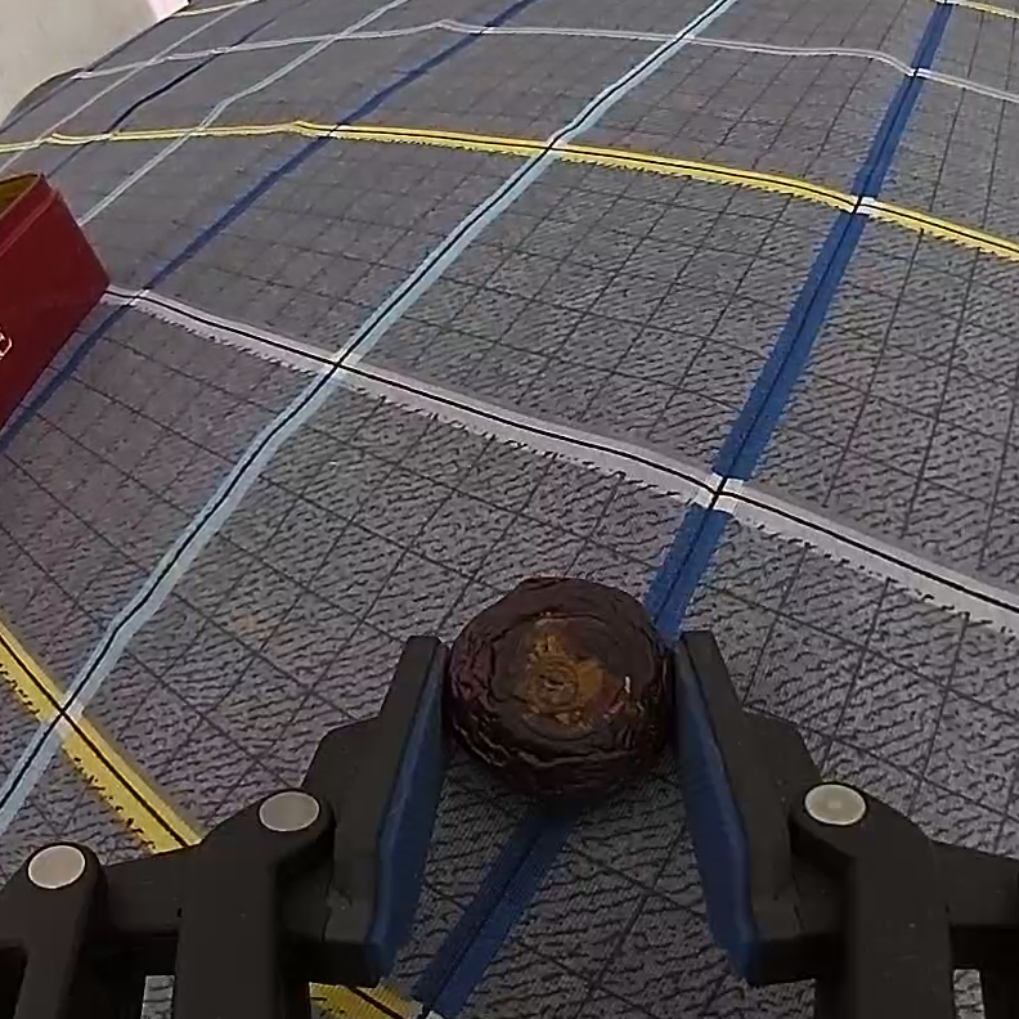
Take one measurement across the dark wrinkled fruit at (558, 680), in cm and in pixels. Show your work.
Physical size ≈ 3.3 cm
Endpoints: (558, 578), (558, 799)
Size in pixels = 799 - 578 = 221 px
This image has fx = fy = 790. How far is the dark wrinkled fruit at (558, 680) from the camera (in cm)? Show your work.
Distance from the camera = focal length · physical size / size in pixels = 790 · 3.3 / 221 = 11.8 cm
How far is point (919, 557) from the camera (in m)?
0.14
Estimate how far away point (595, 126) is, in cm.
25.9
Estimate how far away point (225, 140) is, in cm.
31.9
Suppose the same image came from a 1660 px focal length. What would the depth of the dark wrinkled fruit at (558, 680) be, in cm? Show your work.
Distance from the camera = focal length · physical size / size in pixels = 1660 · 3.3 / 221 = 24.8 cm
